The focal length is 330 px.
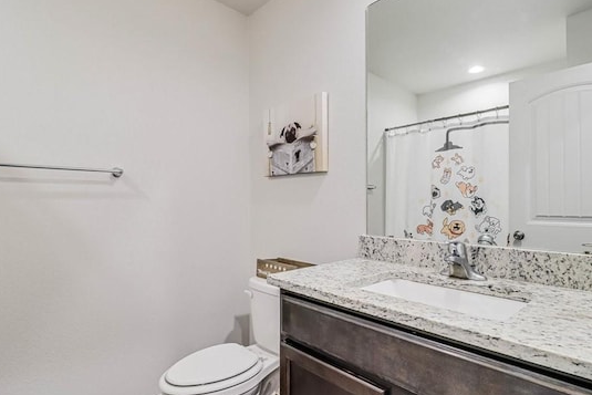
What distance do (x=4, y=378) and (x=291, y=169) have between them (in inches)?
64.0

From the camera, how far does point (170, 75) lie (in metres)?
1.97

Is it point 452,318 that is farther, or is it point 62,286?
point 62,286

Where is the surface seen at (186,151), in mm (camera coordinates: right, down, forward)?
(-655, -274, 2032)

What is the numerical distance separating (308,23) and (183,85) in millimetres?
804

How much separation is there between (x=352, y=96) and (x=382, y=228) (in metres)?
0.66

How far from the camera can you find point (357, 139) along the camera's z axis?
1.63m

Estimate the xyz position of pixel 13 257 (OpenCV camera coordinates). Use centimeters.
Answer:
(-123, 26, 147)

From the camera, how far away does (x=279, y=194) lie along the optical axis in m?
2.09

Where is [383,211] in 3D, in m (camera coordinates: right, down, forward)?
(0.40, 0.07, 1.53)

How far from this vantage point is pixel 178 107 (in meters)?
2.00

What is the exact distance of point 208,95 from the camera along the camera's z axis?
214 cm

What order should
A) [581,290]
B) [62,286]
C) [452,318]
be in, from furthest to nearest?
1. [62,286]
2. [581,290]
3. [452,318]

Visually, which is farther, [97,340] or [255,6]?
[255,6]

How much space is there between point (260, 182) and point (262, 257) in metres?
0.50

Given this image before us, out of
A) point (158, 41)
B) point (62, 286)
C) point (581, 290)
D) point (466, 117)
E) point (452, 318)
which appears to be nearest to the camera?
point (452, 318)

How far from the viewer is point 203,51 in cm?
212

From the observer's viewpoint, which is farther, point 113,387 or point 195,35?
point 195,35

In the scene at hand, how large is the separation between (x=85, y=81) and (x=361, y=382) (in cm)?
180

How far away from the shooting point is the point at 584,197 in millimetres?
1024

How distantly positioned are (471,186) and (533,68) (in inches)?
17.3

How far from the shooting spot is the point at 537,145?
1.12 meters

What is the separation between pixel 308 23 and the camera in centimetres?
190
